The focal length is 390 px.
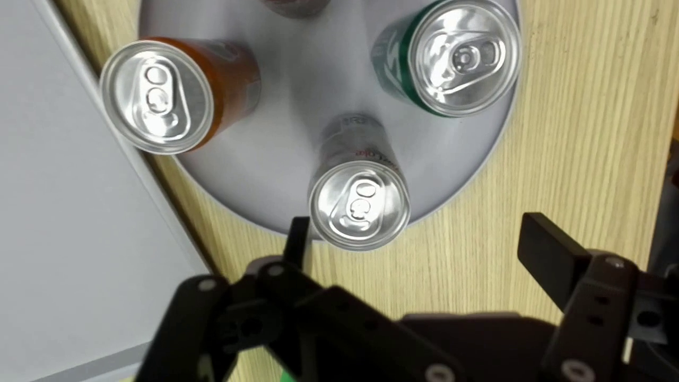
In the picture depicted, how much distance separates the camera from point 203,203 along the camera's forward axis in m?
0.318

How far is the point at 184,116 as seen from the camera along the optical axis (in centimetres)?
18.7

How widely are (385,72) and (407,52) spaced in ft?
0.173

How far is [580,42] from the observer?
27.9 cm

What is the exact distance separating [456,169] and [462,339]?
0.754 feet

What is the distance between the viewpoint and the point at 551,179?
31.5 cm

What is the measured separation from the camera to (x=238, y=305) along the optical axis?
103 mm

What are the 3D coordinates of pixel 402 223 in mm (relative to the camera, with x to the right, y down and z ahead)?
(32, 20, 209)

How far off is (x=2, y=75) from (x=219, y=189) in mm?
171

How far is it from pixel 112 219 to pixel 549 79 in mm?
361

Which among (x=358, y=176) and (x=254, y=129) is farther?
(x=254, y=129)

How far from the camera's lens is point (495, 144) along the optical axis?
28.8 cm

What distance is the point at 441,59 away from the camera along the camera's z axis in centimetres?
18.0

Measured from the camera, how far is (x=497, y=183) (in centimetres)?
31.6

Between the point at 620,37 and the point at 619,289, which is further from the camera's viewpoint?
the point at 620,37

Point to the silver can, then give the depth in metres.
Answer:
(360, 204), 0.205 metres

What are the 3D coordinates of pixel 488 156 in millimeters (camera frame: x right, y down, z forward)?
(109, -23, 291)

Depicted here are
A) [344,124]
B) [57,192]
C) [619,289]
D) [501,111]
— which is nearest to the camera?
[619,289]
